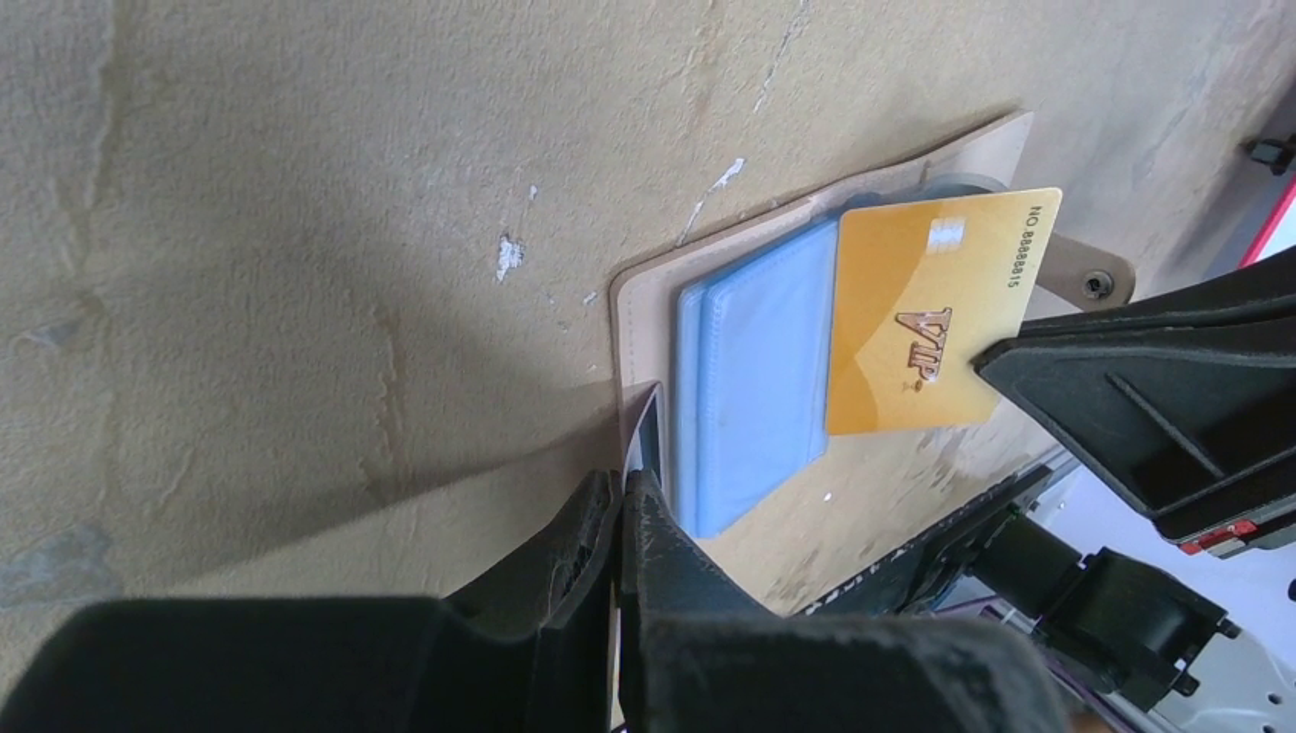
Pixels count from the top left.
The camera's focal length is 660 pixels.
**What's the depth to the gold card? I need it in mm. Roughly is fine. Format: JSON**
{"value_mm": 172}

**Planning a pinch grasp on the gold card: how wide is it? I need it in mm. Roughly is fine. Format: JSON**
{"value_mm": 54}

